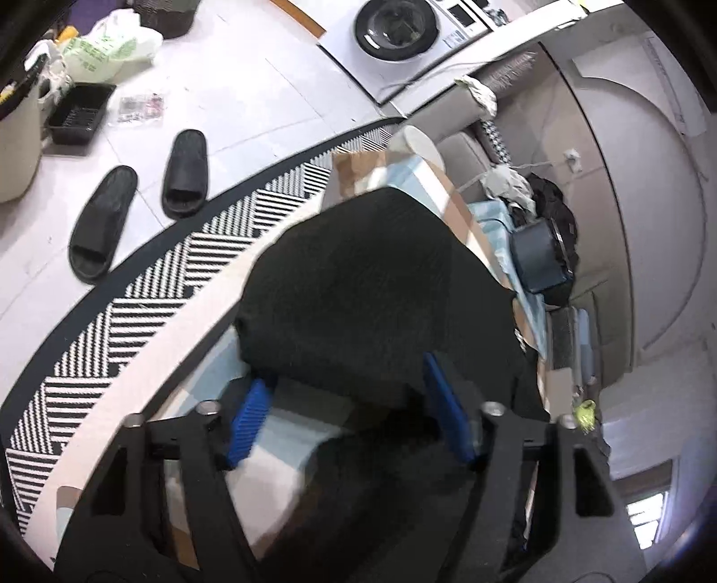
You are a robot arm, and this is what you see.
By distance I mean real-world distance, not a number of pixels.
Euclidean the spot at (206, 97)–the spot at (267, 185): 48.8 centimeters
the spot at (190, 129) z distance from camera: 71.1 centimeters
camera range to the spot at (198, 171): 66.9 centimeters
